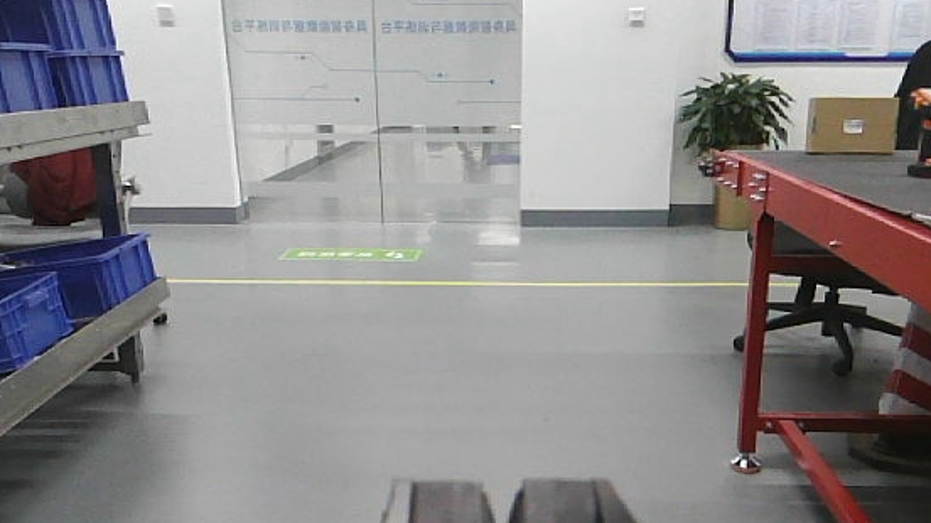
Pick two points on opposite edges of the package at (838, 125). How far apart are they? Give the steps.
Actual span ≈ 23.3 cm
Endpoints: (808, 125), (894, 125)
Span in the image = 894 − 808 = 86 px
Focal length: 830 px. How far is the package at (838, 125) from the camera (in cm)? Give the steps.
Distance from the camera = focal length × actual span ÷ span in the image = 830 × 23.3 ÷ 86 = 224.9 cm
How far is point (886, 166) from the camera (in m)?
1.99
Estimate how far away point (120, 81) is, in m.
2.38
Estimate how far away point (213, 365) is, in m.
2.87
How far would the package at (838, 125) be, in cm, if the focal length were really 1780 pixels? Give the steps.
Distance from the camera = focal length × actual span ÷ span in the image = 1780 × 23.3 ÷ 86 = 482.3 cm
